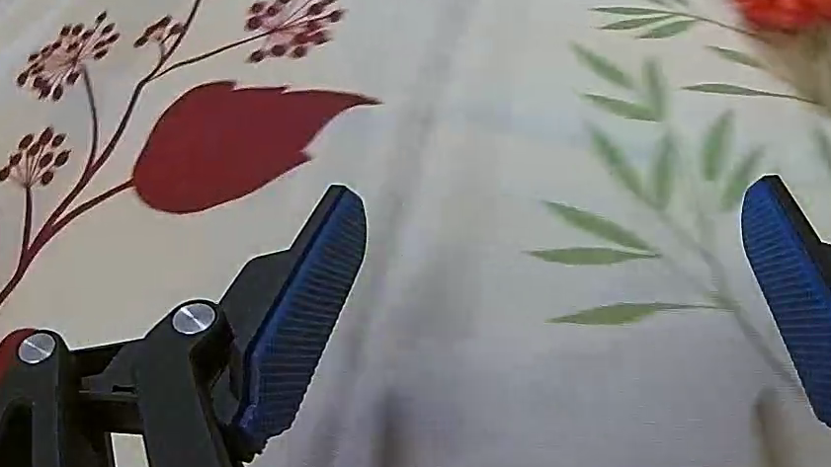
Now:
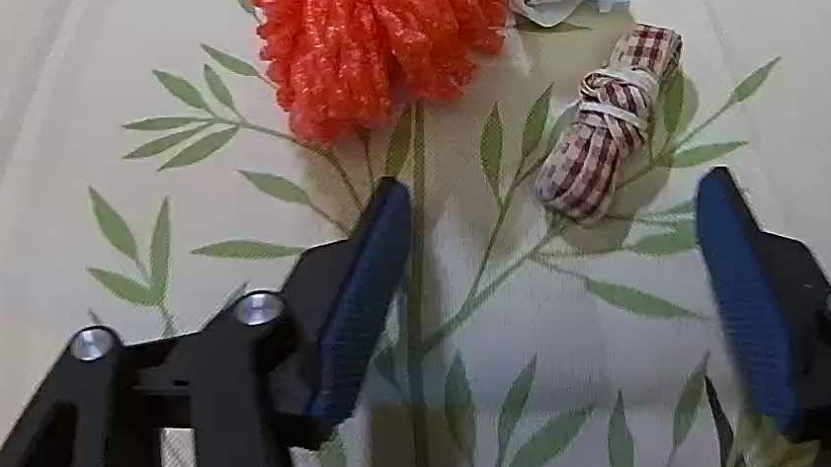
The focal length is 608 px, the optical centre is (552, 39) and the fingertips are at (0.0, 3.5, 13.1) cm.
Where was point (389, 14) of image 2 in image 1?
out of view
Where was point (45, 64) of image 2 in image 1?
out of view
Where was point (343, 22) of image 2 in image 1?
out of view
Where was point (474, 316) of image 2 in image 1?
out of view
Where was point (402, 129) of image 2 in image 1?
[815, 35]
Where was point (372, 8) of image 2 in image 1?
out of view
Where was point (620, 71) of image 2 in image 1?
out of view
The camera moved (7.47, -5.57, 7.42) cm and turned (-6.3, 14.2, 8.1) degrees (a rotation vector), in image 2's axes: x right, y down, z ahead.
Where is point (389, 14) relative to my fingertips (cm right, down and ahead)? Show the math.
Match in image 1: out of view, so can't triangulate
Depth by eye: about 11.8 cm
Right of the camera = (x - centre x) * depth / focal length = (389 - 552) * 11.8 / 608 = -3.2 cm
Down from the camera = (y - centre y) * depth / focal length = (14 - 39) * 11.8 / 608 = -0.5 cm
Offset = (right, down, depth) - fingertips = (-3.2, -0.5, 11.8) - (0.0, 3.5, 13.1) = (-3.2, -4.0, -1.3) cm
Between the fingers? no
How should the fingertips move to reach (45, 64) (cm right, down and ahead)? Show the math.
Match in image 1: out of view, so can't triangulate
Depth by eye: about 14.3 cm
Right of the camera: about -16.1 cm
Down from the camera: about 0.8 cm
Offset = (right, down, depth) - fingertips = (-16.1, 0.8, 14.3) - (0.0, 3.5, 13.1) = (-16.1, -2.7, 1.2) cm
Between the fingers? no
